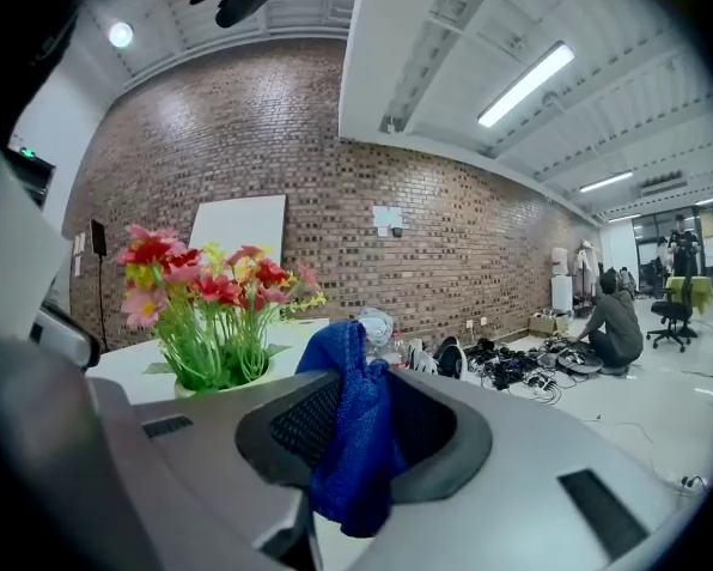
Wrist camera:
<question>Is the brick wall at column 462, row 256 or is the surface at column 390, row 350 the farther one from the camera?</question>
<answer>The brick wall at column 462, row 256.</answer>
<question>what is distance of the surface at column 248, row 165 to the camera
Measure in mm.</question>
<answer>Roughly 1474mm.</answer>
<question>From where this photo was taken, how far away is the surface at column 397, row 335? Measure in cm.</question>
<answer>Roughly 153.6cm.</answer>
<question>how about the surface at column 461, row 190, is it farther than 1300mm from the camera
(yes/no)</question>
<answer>Yes.</answer>
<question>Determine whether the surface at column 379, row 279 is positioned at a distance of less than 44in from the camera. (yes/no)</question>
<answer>No.</answer>
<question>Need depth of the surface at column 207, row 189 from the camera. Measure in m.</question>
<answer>Roughly 1.407m.</answer>
